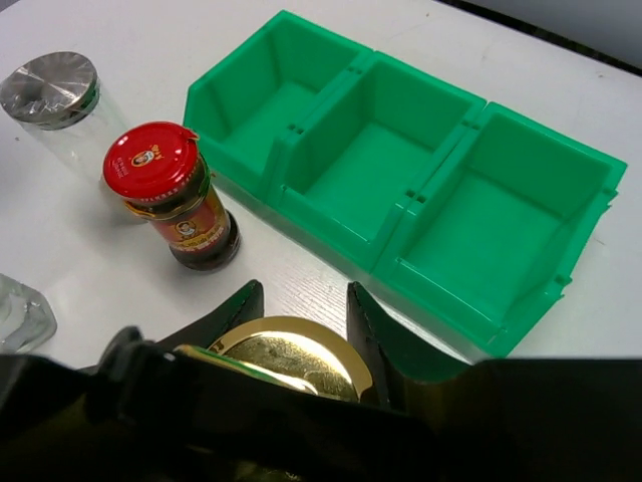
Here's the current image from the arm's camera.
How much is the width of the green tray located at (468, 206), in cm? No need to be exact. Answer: 20 cm.
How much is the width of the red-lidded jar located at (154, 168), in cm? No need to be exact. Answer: 6 cm.
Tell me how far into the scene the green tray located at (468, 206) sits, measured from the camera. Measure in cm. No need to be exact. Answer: 39 cm.
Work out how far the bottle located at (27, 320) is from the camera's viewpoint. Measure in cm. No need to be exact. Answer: 33 cm.
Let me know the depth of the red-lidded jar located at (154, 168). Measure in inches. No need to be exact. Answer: 10 in.
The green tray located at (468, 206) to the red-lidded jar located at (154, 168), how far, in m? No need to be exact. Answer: 0.29 m.
